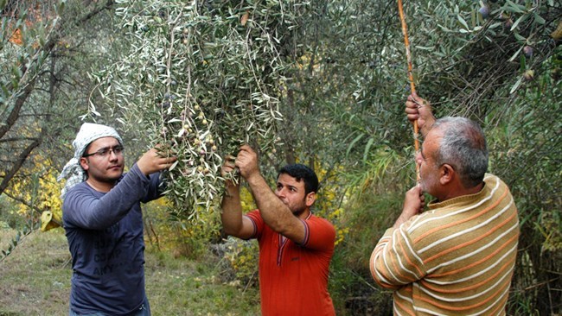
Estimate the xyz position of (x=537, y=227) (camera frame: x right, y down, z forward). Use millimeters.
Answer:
(1912, 519, 4418)

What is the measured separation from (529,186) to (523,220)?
22.0 inches

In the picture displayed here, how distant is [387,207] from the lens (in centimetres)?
565

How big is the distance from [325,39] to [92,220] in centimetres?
207

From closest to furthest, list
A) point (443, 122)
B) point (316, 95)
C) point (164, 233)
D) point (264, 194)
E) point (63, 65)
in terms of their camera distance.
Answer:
1. point (443, 122)
2. point (264, 194)
3. point (316, 95)
4. point (63, 65)
5. point (164, 233)

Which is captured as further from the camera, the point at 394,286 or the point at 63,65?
the point at 63,65

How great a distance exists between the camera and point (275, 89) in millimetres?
2580

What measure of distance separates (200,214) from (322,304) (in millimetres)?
1099

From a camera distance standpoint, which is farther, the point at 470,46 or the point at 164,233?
the point at 164,233

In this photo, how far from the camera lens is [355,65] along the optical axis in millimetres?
3832

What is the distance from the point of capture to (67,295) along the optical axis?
7.05 meters

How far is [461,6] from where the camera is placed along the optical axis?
2.48 meters

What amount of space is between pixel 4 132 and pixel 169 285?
3237mm

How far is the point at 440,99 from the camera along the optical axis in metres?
2.85

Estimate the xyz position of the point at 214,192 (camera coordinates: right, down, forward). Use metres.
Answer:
(-0.26, 0.13, 2.32)

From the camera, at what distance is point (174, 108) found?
2.30m

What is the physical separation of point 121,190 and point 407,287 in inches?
51.1

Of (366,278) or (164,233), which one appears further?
(164,233)

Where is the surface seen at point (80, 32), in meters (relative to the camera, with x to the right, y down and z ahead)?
(-1.98, -1.24, 5.86)

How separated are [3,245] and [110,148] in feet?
21.8

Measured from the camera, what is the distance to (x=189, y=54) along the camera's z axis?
2.37 m

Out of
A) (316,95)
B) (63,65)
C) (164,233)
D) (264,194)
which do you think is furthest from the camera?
(164,233)

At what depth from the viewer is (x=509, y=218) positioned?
235cm
